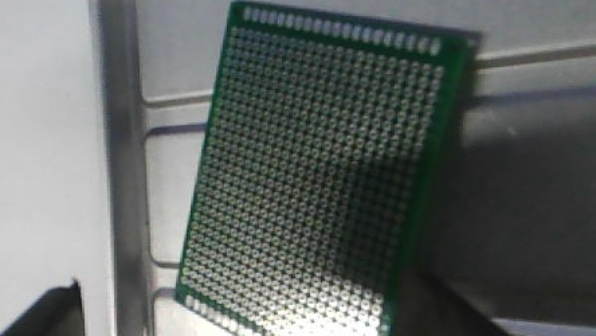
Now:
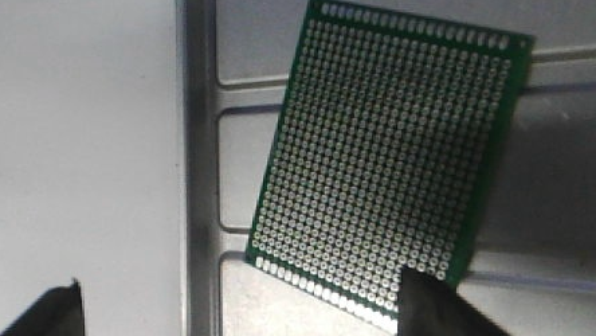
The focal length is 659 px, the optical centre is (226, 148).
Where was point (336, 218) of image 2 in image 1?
[263, 253]
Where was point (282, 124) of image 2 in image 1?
[207, 145]
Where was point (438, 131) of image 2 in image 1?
[366, 152]
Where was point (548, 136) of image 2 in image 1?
[494, 155]
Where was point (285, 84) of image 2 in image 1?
[209, 100]
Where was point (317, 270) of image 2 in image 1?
[246, 312]
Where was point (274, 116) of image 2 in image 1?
[200, 136]
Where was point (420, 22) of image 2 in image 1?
[347, 24]
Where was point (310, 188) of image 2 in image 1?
[237, 218]
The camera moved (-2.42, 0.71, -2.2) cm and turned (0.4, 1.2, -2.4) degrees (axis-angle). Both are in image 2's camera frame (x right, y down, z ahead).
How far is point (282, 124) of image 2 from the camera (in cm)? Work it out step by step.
In image 1: (207, 145)
Lens distortion: small
With the camera's turn undone = (207, 145) rotated by (-0.4, -1.2, 2.4) degrees = (193, 149)
Parallax in x = 193 - 282 = -89 px
Pixels from centre = 193 - 226 = -33 px
Depth = (focal length · move right - pixels from centre · move ahead) / parallax = (659 · (-2.42) - (-33) · (-2.2)) / (-89) = (-1594.78 - 72.6) / (-89) = -1667.38 / (-89) = 18.7 cm
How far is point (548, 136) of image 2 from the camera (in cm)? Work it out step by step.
In image 1: (494, 155)
Lens distortion: small
With the camera's turn undone = (494, 155) rotated by (-0.4, -1.2, 2.4) degrees = (477, 170)
Parallax in x = 477 - 548 = -71 px
Pixels from centre = 477 - 226 = 251 px
Depth = (focal length · move right - pixels from centre · move ahead) / parallax = (659 · (-2.42) - 251 · (-2.2)) / (-71) = (-1594.78 - (-552.2)) / (-71) = -1042.58 / (-71) = 14.7 cm
